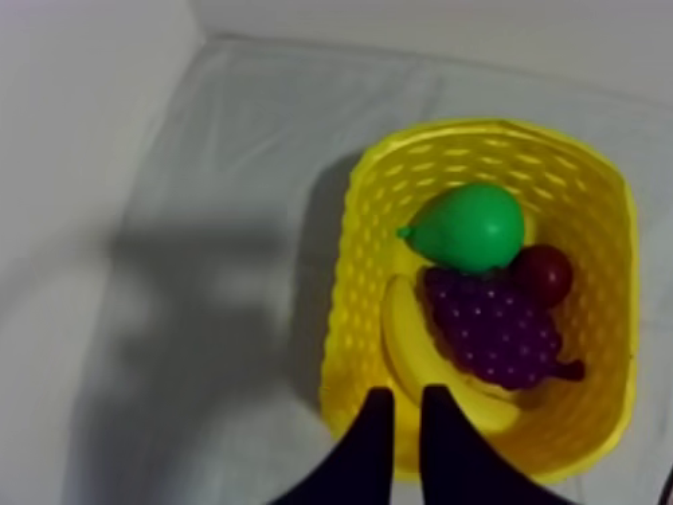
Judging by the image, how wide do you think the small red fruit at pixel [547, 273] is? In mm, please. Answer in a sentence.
The small red fruit at pixel [547, 273] is roughly 48mm across.

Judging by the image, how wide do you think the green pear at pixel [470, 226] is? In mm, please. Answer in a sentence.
The green pear at pixel [470, 226] is roughly 77mm across.

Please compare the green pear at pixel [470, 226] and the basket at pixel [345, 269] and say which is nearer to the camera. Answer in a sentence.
Between the green pear at pixel [470, 226] and the basket at pixel [345, 269], the one more in the foreground is the basket.

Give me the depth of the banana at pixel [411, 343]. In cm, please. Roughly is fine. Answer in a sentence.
The estimated depth of the banana at pixel [411, 343] from the camera is 38cm.

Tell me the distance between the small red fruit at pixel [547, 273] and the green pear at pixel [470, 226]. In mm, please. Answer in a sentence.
The real-world distance between the small red fruit at pixel [547, 273] and the green pear at pixel [470, 226] is approximately 67mm.

